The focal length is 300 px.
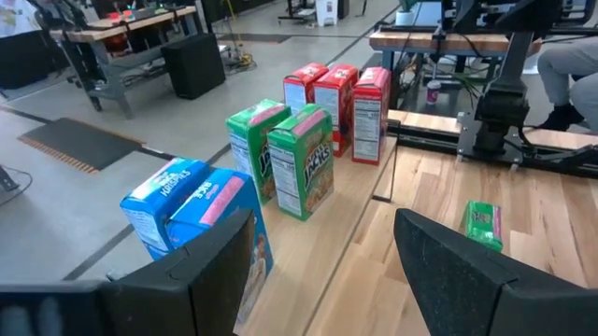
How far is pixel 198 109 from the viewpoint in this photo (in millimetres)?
3224

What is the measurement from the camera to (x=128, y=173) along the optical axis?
234.5cm

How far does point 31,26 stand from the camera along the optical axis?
4.116 meters

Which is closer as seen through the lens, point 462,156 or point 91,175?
point 462,156

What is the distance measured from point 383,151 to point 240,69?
13.267 ft

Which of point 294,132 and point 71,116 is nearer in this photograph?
point 294,132

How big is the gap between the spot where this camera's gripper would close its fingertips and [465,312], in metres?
0.052

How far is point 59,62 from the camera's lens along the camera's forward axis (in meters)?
4.503

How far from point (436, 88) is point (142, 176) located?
238.1 centimetres

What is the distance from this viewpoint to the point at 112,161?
2.495 meters

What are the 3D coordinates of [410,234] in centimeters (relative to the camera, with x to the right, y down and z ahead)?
(3.4, 2.0, 9.3)

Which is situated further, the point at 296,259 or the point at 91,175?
the point at 91,175

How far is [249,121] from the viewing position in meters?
0.348

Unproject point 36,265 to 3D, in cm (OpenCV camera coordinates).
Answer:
(-147.0, 53.0, 166.6)

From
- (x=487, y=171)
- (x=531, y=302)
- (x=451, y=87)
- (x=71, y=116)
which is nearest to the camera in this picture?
(x=531, y=302)

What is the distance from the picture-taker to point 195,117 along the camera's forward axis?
307.8 cm

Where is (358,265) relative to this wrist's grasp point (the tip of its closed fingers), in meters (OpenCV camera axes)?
(0.084, 0.136, 0.384)

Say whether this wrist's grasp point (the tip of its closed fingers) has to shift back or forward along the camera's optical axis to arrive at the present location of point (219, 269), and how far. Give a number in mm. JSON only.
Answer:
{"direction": "back", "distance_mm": 37}

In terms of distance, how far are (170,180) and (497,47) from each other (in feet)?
5.635

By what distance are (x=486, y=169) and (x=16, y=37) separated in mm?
5687

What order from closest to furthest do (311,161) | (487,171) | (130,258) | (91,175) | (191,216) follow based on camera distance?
(191,216) → (311,161) → (487,171) → (130,258) → (91,175)

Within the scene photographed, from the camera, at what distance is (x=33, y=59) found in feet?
13.879

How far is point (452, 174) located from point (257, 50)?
4679 mm

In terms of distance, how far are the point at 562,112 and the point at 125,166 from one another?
3.163 m

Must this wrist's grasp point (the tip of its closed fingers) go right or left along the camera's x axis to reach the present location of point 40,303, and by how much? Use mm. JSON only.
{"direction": "left", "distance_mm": 41}

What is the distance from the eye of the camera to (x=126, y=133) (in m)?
2.913

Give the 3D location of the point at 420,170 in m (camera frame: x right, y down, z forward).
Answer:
(0.270, 0.000, 0.678)
